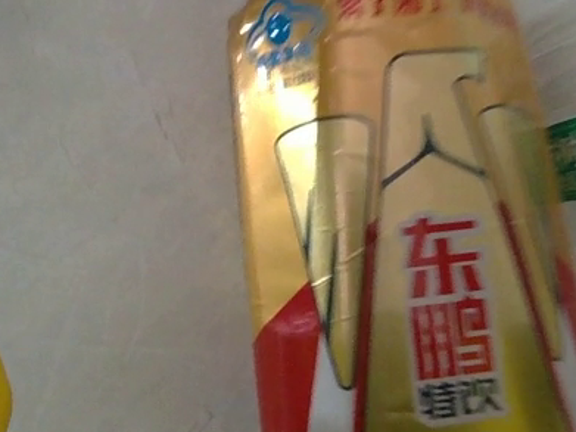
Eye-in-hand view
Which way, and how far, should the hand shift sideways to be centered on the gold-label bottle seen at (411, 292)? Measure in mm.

19 millimeters right

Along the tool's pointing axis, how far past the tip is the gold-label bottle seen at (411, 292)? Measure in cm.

1 centimeter

